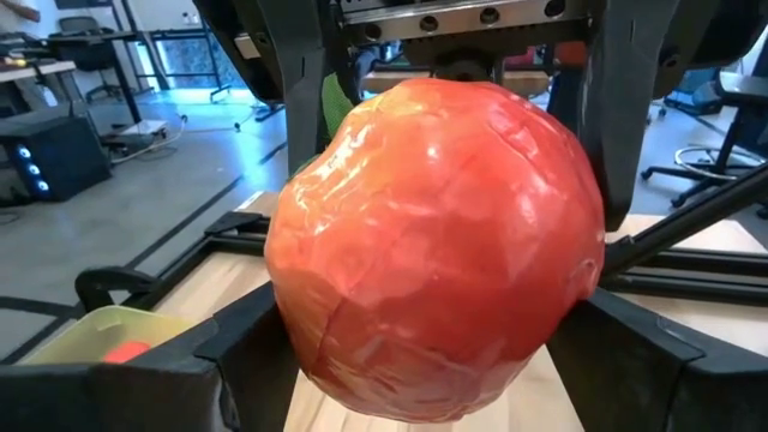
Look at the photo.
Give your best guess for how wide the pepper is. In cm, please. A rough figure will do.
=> 7
